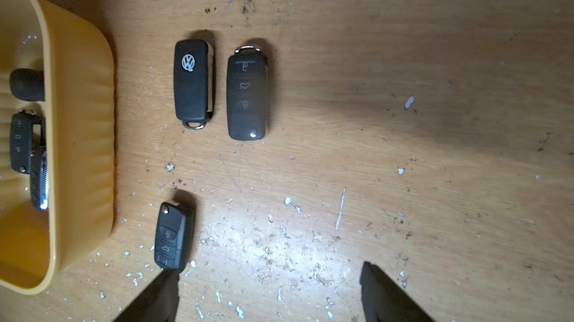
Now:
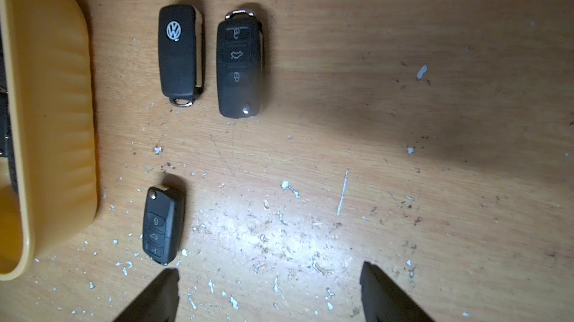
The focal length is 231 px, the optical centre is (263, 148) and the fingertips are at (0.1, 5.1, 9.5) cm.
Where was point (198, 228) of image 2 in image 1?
[207, 241]
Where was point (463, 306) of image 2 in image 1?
[452, 314]
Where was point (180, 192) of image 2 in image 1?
[191, 207]
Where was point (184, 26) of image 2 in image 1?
[197, 58]
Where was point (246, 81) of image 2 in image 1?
[253, 108]
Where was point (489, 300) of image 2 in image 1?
[475, 308]
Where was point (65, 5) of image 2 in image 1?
[99, 44]
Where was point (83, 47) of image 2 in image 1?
[110, 79]
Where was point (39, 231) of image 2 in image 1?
[65, 247]
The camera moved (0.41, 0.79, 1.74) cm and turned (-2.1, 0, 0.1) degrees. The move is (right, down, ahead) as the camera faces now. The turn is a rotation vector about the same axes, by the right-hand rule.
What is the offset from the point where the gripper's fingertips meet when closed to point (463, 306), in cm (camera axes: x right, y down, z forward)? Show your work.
In image 1: (452, 314)
Lens distortion: small
Corrected for the turn = (452, 314) rotated by (2.1, 0, -0.1) degrees = (448, 301)
Shift in x = 448 - 463 = -15 px
Pixels from centre = 448 - 263 = 185 px
Depth = (focal length * move right - pixels from centre * move ahead) / shift = (231 * 0.41 - 185 * 1.74) / (-15) = (94.71 - 321.9) / (-15) = -227.19 / (-15) = 15.1 cm
Right of the camera: about 13.1 cm
Down from the camera: about 9.7 cm
Offset = (right, down, depth) - fingertips = (13.1, 9.7, 15.1) - (0.1, 5.1, 9.5) = (13.0, 4.6, 5.6) cm
Between the fingers? no
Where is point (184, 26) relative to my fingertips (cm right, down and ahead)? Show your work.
In image 1: (197, 58)
Lens distortion: small
Corrected for the turn = (197, 58) rotated by (2.1, 0, -0.1) degrees = (196, 48)
Shift in y = 48 - 26 = 22 px
Pixels from centre = 48 - 148 = -100 px
Depth = (focal length * move down - pixels from centre * move ahead) / shift = (231 * 0.79 - (-100) * 1.74) / 22 = (182.49 - (-174)) / 22 = 356.49 / 22 = 16.2 cm
Right of the camera: about -5.6 cm
Down from the camera: about -8.0 cm
Offset = (right, down, depth) - fingertips = (-5.6, -8.0, 16.2) - (0.1, 5.1, 9.5) = (-5.7, -13.1, 6.7) cm
Between the fingers? no
